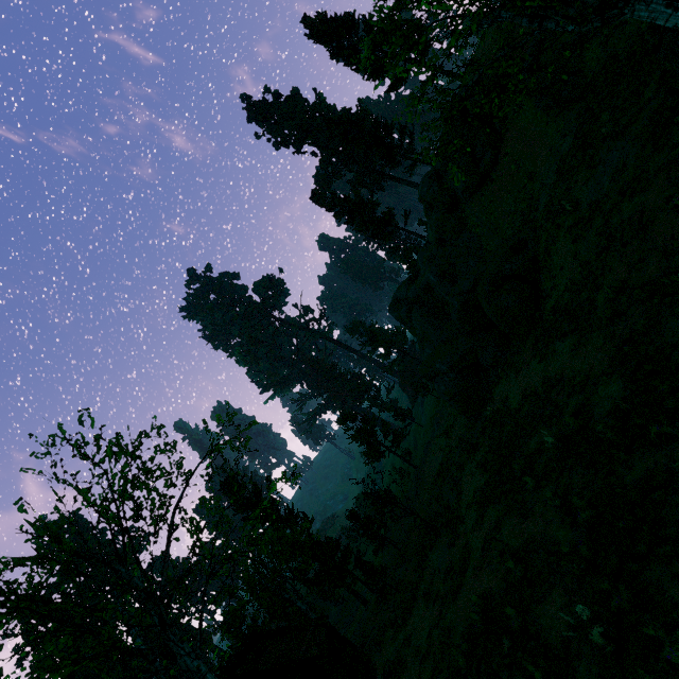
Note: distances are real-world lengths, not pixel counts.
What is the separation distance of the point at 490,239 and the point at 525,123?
26.8 feet

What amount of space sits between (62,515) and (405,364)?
6008 centimetres

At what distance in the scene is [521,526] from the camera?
1054 cm

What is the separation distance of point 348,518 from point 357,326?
36.0 meters

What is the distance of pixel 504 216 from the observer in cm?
2481

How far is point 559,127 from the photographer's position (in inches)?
749

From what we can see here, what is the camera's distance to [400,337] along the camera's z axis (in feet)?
203

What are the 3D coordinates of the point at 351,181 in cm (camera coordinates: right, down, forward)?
(216, -2783, 5997)

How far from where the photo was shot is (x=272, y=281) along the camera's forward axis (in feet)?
229

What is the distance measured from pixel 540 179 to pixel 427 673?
24.8 meters

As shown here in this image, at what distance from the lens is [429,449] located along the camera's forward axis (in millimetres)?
38188

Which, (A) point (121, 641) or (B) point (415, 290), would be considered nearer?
(A) point (121, 641)

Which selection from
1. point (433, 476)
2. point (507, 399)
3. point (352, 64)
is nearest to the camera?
point (507, 399)

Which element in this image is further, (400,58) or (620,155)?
(620,155)

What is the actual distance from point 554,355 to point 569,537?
27.9 ft

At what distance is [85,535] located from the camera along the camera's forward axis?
228 ft

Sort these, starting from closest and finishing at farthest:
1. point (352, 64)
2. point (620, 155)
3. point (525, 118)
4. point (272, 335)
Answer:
point (620, 155), point (525, 118), point (352, 64), point (272, 335)

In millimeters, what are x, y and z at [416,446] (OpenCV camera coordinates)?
(13353, 18510, 58938)

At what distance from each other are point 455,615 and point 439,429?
26.3 meters

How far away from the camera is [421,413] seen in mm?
59500

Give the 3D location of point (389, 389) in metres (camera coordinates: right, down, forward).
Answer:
(10.10, 10.10, 68.06)

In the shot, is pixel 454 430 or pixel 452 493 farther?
pixel 454 430

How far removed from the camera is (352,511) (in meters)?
34.9
